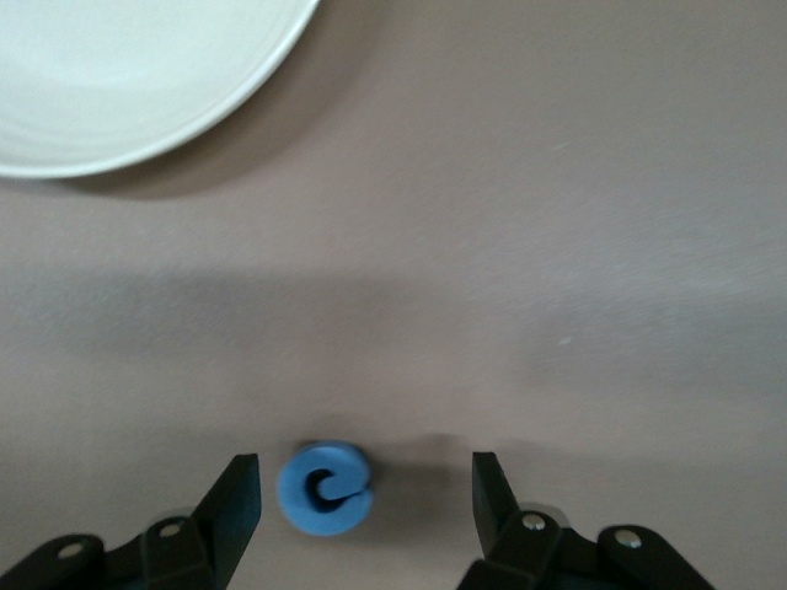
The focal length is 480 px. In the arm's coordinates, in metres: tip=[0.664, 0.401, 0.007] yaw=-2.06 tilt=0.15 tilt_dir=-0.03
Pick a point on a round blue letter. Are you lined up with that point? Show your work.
Round blue letter: at (325, 488)
Spot straight below the gripper: (366, 466)
Gap right in the image ≈ -0.015 m
Gap up in the image ≈ -0.007 m
Image right, in the arm's axes = (cos(yaw), sin(yaw)) = (cos(-2.06), sin(-2.06)) = (-0.470, -0.883)
Image up, in the arm's axes = (-sin(yaw), cos(yaw)) = (0.883, -0.470)
Move = gap right × image right + gap up × image up = -0.015 × (-0.470, -0.883) + (-0.007) × (0.883, -0.470) = (0.001, 0.017) m
New position = tip + move = (0.664, 0.401) + (0.001, 0.017) = (0.665, 0.418) m
Length of the move = √(0.001² + 0.017²) = 0.017 m
Lined up (within 0.02 m)? 0.017 < 0.02, so yes
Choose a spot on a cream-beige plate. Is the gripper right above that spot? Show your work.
Cream-beige plate: at (122, 85)
Spot straight below the gripper: (366, 466)
Gap right in the image ≈ -0.091 m
Gap up in the image ≈ 0.141 m
Image right, in the arm's axes = (cos(yaw), sin(yaw)) = (cos(-2.06), sin(-2.06)) = (-0.470, -0.883)
Image up, in the arm's axes = (-sin(yaw), cos(yaw)) = (0.883, -0.470)
Move = gap right × image right + gap up × image up = -0.091 × (-0.470, -0.883) + 0.141 × (0.883, -0.470) = (0.167, 0.014) m
New position = tip + move = (0.664, 0.401) + (0.167, 0.014) = (0.831, 0.415) m
Length of the move = √(0.167² + 0.014²) = 0.168 m
Lined up (within 0.02 m)? 0.168 ≥ 0.02, so no
